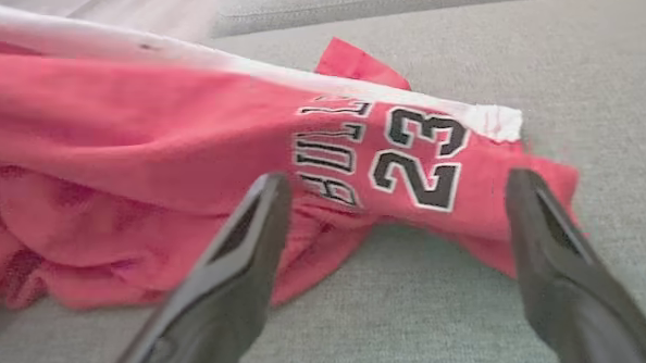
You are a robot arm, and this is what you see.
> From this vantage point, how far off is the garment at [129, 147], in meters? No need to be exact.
0.19 m
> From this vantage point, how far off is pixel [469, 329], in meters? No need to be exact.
0.18 m
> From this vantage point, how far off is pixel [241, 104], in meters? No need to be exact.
0.19 m
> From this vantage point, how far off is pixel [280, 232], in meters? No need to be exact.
0.10 m
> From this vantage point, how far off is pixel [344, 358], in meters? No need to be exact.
0.19 m
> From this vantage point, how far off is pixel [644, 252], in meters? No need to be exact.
0.19 m
